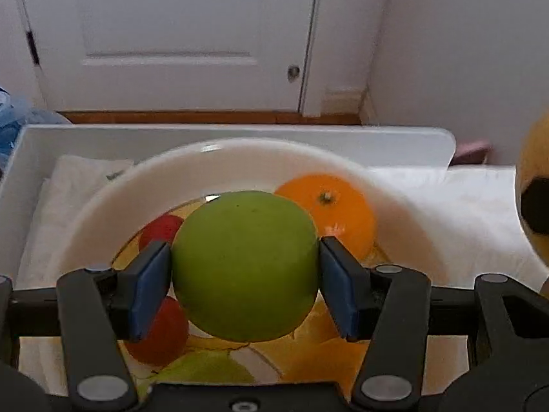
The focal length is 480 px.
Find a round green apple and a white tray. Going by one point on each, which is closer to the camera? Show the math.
Round green apple: pixel (246, 280), depth ~ 12.8 cm
White tray: pixel (368, 146), depth ~ 28.8 cm
Compare the depths: 12.8 < 28.8
Closer: round green apple
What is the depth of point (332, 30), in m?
1.24
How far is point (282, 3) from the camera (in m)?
1.18
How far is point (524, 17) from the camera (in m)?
0.60
